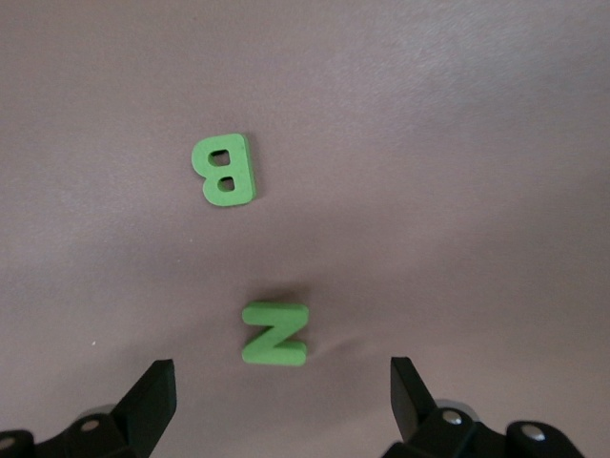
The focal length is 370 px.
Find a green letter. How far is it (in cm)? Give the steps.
Position in the image: (233, 143)
Edges: (217, 137), (229, 205)
Size in pixels = √((229 − 217)² + (205 − 137)²) = 69 px
Real size ≈ 3.0 cm
Depth = focal length × real size / size in pixels = 370 × 3.0 / 69 = 16.1 cm
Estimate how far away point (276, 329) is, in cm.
17.7
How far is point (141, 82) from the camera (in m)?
0.165
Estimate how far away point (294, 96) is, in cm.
16.5
